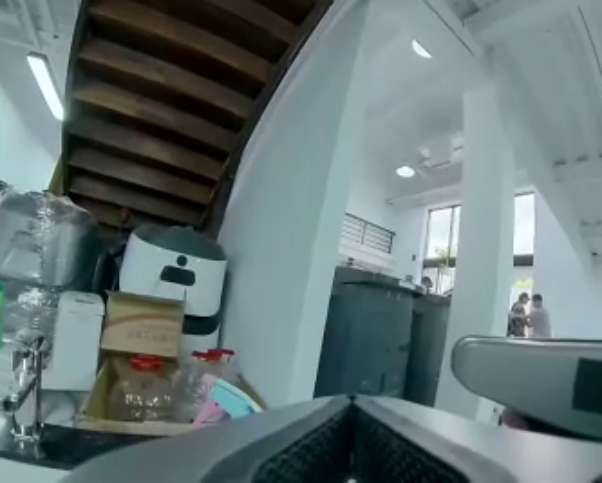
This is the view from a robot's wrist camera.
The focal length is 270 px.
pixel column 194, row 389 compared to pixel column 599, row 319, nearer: Pixel column 194, row 389.
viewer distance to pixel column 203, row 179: 2.2 m.
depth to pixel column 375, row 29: 1.1 m.
